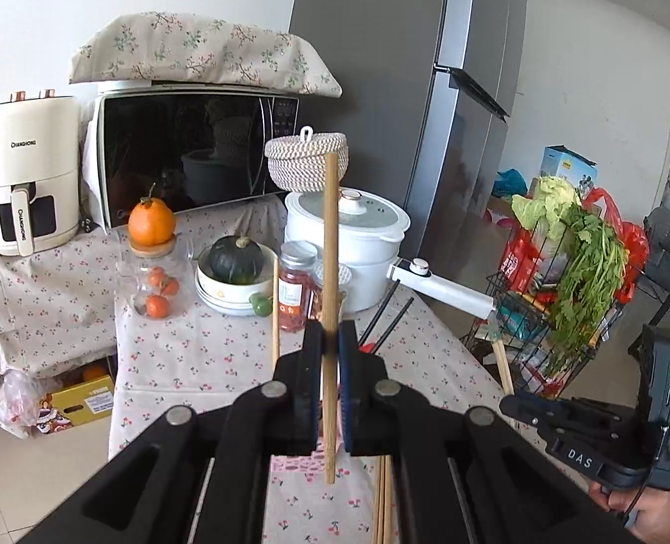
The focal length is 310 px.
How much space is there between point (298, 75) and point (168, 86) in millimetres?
288

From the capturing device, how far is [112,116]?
0.353 metres

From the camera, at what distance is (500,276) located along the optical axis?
0.584 meters

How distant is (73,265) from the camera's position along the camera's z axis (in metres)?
0.439

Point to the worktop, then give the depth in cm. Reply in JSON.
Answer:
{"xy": [183, 352], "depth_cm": 41.7}

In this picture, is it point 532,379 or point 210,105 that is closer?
point 210,105

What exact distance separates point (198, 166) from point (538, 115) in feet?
9.276

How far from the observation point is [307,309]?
502 mm

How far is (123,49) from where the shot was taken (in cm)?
28.2

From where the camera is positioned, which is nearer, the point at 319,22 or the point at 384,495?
the point at 384,495

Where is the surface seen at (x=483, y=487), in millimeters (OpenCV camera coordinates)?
(30, 44, 45)

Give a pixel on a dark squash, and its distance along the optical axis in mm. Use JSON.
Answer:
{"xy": [236, 260], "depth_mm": 494}

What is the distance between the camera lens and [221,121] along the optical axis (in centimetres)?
52.6

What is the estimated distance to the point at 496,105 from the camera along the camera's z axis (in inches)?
33.87

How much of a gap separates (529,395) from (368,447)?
0.740 feet

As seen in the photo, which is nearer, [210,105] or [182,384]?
[182,384]

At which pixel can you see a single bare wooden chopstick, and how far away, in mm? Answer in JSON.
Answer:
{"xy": [330, 248], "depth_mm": 118}

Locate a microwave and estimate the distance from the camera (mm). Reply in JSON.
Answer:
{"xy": [193, 153], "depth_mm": 517}

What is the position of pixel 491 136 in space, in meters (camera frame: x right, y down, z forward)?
(0.577, -0.484, 0.935)

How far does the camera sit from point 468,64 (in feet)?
1.787

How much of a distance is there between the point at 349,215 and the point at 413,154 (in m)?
0.297
